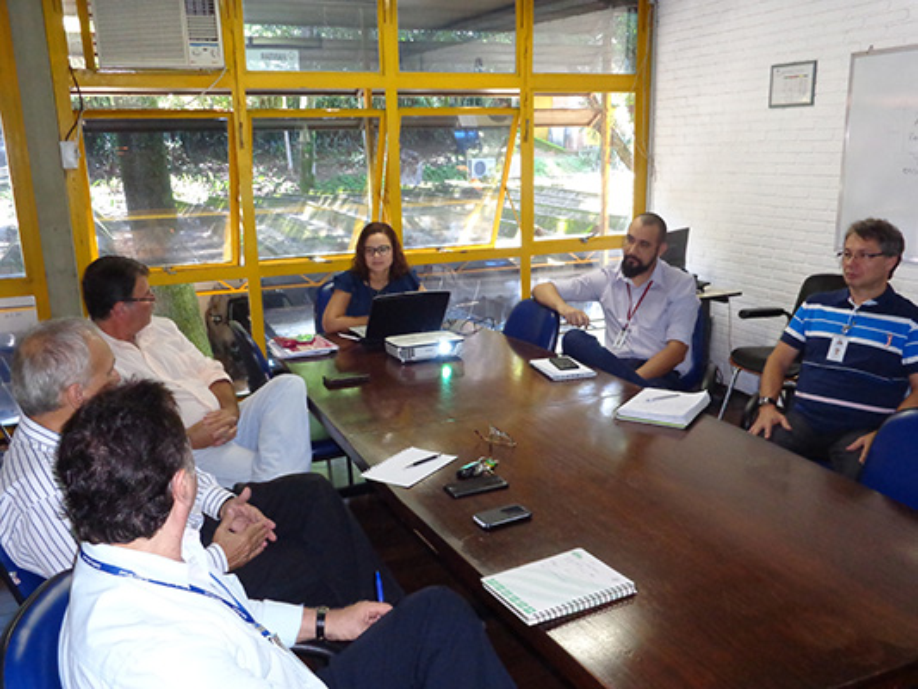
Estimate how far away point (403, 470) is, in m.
2.180
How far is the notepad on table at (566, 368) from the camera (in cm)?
308.4
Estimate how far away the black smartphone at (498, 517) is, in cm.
184.1
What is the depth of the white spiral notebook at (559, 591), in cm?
153.1
